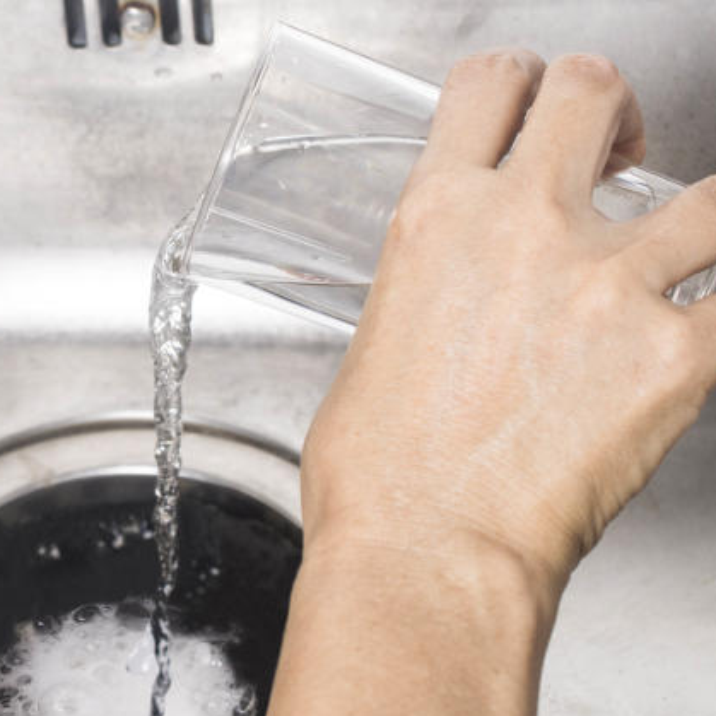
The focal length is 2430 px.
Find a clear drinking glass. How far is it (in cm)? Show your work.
Pixel: (339, 183)
Edge pixels: (216, 178), (682, 188)
Size in pixels = sqrt((682 - 216)^2 + (188 - 178)^2) = 466 px
Real size: about 10.8 cm
Distance from the camera = focal length * real size / size in pixels = 2430 * 10.8 / 466 = 56.3 cm
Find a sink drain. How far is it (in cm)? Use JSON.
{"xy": [41, 598], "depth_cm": 66.0}
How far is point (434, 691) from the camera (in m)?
0.445
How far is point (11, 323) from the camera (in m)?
0.719
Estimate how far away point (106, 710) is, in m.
0.631
